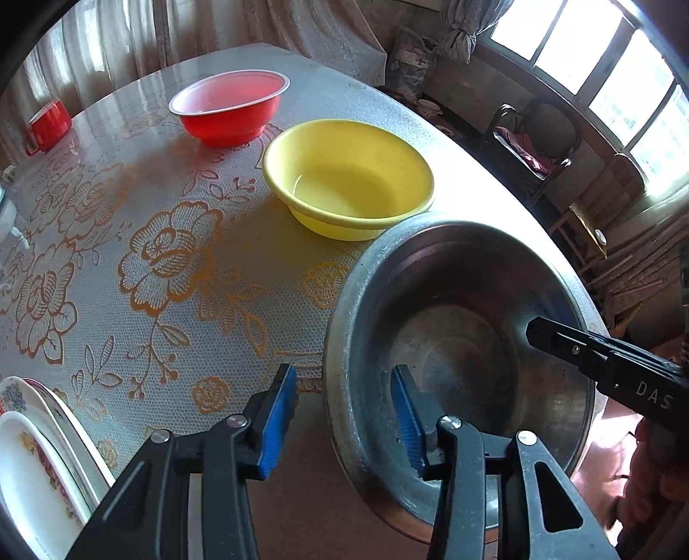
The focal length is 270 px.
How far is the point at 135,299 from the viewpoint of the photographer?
13.8cm

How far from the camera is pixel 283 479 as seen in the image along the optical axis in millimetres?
115

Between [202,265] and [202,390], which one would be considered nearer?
[202,390]

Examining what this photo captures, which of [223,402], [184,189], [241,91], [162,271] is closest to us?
[223,402]

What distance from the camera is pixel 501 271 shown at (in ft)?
0.493

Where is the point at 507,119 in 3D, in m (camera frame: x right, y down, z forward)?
(1.089, -1.196, 1.175)

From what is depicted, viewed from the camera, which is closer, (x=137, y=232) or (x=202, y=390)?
(x=202, y=390)

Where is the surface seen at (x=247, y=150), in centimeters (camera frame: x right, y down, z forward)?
(-8.8, -13.9, 20.5)

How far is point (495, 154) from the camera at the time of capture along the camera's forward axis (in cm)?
126.2

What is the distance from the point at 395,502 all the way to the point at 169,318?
15.4 cm

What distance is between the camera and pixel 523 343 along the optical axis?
153mm

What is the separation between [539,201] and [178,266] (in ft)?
6.895

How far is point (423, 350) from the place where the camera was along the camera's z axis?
0.507ft

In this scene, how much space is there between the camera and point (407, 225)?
124 mm

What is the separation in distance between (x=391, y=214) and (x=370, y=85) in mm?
1891

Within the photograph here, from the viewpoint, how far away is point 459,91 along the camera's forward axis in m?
1.524

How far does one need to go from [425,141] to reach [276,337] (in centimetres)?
26.6
